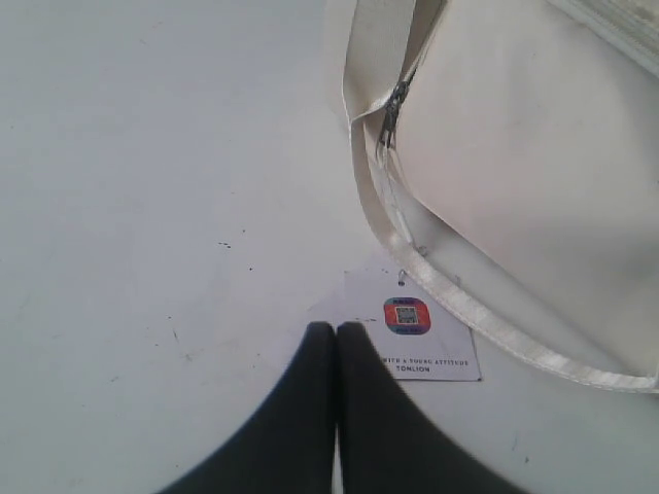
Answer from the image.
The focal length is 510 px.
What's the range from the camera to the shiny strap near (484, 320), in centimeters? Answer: approximately 28.0 centimeters
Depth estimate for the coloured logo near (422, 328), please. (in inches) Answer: approximately 11.1 inches
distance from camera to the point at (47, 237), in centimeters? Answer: approximately 33.4 centimeters
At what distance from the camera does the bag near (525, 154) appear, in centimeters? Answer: approximately 24.1 centimeters
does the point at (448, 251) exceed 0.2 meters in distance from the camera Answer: yep
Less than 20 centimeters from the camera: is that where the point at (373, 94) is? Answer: nope
